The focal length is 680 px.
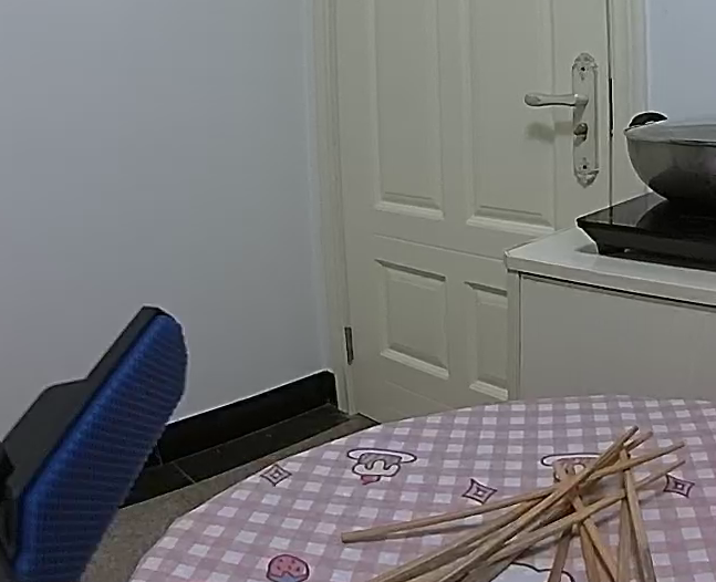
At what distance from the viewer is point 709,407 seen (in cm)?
54.1

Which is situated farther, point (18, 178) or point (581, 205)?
point (18, 178)

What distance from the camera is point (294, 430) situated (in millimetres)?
1960

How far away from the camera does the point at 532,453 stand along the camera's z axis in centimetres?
52.6

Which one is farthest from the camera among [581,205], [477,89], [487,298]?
[487,298]

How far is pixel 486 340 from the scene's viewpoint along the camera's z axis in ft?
5.219

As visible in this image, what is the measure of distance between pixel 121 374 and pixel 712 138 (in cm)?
76.6

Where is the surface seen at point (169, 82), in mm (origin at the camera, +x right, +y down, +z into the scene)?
(-474, -488, 1589)

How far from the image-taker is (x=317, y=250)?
197.1cm

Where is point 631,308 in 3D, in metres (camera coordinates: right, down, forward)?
(0.298, 0.028, 0.719)

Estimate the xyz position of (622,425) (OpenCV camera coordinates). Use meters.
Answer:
(0.215, 0.122, 0.542)

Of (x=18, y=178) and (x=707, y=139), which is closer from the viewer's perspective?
(x=707, y=139)

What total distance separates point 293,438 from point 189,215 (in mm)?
688

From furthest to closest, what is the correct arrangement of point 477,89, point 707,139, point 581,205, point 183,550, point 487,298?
1. point 487,298
2. point 477,89
3. point 581,205
4. point 707,139
5. point 183,550

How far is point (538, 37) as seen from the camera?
49.56 inches

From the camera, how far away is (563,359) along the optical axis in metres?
0.808

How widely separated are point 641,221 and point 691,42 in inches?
18.64

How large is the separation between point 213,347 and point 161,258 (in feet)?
0.956

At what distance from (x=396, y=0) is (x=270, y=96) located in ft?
1.441

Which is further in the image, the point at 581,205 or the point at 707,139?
the point at 581,205

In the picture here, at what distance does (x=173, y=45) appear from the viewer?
1569 millimetres

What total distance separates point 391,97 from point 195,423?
101.3cm

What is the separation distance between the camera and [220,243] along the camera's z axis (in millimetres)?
1778
